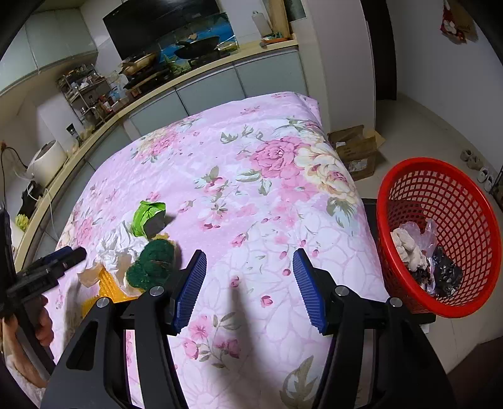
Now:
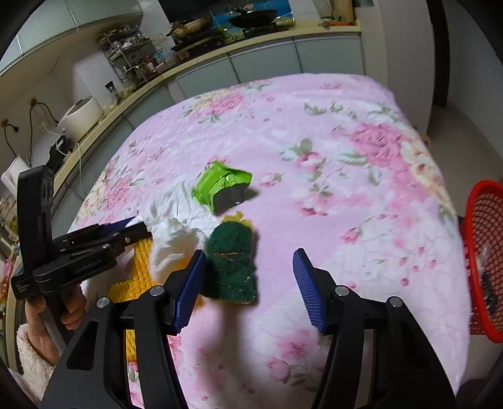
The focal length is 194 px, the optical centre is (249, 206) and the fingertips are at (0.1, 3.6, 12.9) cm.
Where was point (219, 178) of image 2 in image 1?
[144, 212]
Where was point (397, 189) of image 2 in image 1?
[284, 193]
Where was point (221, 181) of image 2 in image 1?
[146, 214]
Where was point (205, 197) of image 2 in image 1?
[139, 229]
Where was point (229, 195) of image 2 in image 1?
[155, 223]
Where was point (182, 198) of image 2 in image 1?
[123, 231]
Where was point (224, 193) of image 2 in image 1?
[151, 222]
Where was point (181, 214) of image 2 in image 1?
[123, 244]
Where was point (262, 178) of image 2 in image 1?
[179, 206]
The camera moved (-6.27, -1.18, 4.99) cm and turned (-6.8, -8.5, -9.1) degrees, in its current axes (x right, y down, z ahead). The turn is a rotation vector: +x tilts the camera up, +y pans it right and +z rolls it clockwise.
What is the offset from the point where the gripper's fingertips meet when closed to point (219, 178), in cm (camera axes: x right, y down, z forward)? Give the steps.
Match in image 1: (144, 212)
Lens distortion: too large to triangulate
Depth ≈ 17.5 cm
Right of the camera = (x - centre x) · depth / focal length = (219 - 249) · 17.5 / 194 = -2.7 cm
Down from the camera = (y - centre y) · depth / focal length = (178 - 206) · 17.5 / 194 = -2.5 cm
From the fingertips = (right, down, depth) - fingertips = (-2.7, -2.5, 17.5) - (0.1, 3.6, 12.9) = (-2.8, -6.1, 4.6) cm
Between the fingers? no
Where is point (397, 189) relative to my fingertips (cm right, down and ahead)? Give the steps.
Match in image 1: (284, 193)
Lens distortion: too large to triangulate
Depth ≈ 13.1 cm
Right of the camera ≈ 12.8 cm
Down from the camera ≈ -1.5 cm
From the fingertips = (right, down, depth) - fingertips = (12.8, -1.5, 13.1) - (0.1, 3.6, 12.9) = (12.7, -5.1, 0.2) cm
Between the fingers? no
